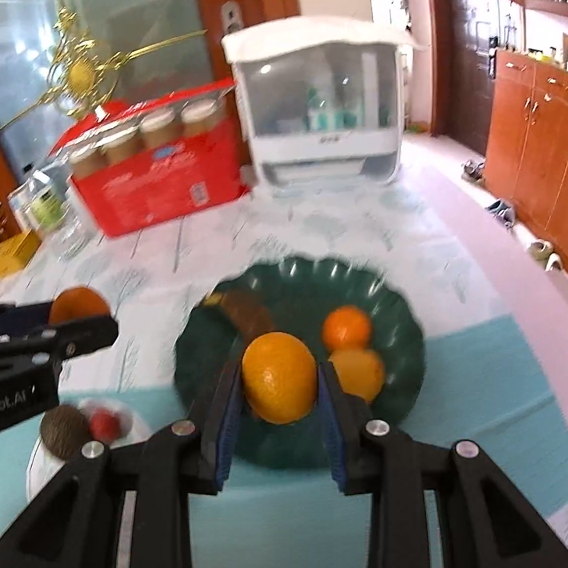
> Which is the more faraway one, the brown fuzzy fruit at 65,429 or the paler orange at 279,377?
The brown fuzzy fruit.
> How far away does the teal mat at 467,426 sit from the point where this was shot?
21.5 cm.
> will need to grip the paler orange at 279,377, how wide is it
2.8 cm.
